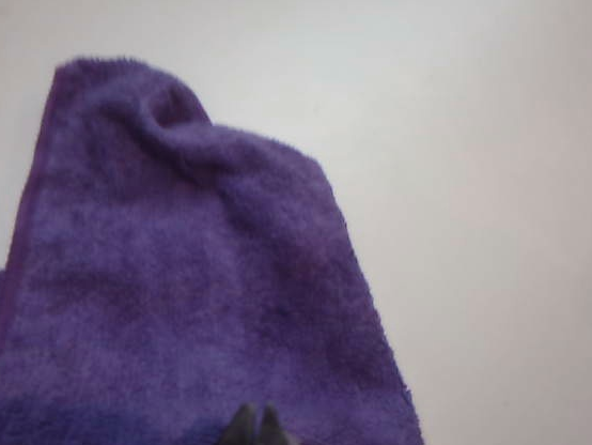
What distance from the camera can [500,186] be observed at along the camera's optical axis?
0.265 m

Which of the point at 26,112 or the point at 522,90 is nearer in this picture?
the point at 26,112

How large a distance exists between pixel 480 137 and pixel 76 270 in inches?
8.75

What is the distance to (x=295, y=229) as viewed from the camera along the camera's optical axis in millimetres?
192

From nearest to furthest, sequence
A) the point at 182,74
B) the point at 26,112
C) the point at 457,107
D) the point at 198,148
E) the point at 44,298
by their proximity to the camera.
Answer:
the point at 44,298, the point at 198,148, the point at 26,112, the point at 182,74, the point at 457,107

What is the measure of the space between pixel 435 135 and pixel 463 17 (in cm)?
11.1

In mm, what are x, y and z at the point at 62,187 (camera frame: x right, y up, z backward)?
(-92, 14, -194)

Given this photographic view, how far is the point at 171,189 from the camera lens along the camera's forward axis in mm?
202

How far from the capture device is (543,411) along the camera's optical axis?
0.209m

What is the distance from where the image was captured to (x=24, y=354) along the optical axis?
15.5 cm

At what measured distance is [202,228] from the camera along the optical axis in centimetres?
19.5

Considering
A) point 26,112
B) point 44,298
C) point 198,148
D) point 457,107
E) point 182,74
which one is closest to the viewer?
point 44,298

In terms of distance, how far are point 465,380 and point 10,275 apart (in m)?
0.183

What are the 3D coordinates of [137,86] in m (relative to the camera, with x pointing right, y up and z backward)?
(-0.068, 0.058, -0.211)

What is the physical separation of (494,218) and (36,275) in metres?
0.212

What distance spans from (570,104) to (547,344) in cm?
16.9

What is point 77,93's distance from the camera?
0.706 feet

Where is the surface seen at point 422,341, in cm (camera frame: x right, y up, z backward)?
(5.6, -5.3, -21.2)

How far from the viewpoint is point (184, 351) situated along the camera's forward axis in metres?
0.170

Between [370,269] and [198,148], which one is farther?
[370,269]

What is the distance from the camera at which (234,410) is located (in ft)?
0.522

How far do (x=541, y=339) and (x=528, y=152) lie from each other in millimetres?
113

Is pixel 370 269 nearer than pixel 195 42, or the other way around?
pixel 370 269
